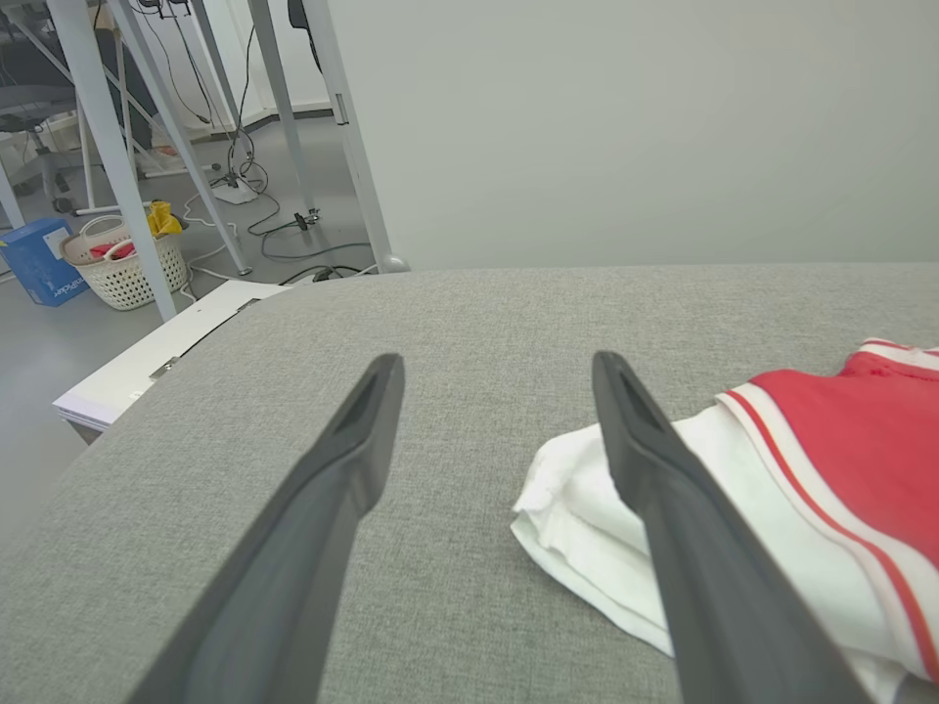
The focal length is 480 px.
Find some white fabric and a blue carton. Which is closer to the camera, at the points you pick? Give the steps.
White fabric: at (577, 529), depth ≈ 16.7 cm
Blue carton: at (29, 247), depth ≈ 118.6 cm
Compare the depths: 16.7 < 118.6
Closer to the camera: white fabric
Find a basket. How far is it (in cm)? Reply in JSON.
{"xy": [115, 280], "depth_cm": 113.6}
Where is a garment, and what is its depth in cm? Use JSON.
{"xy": [907, 470], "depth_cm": 16.6}
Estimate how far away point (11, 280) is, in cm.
150.1
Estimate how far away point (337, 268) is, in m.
1.111
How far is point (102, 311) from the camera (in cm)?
121.4
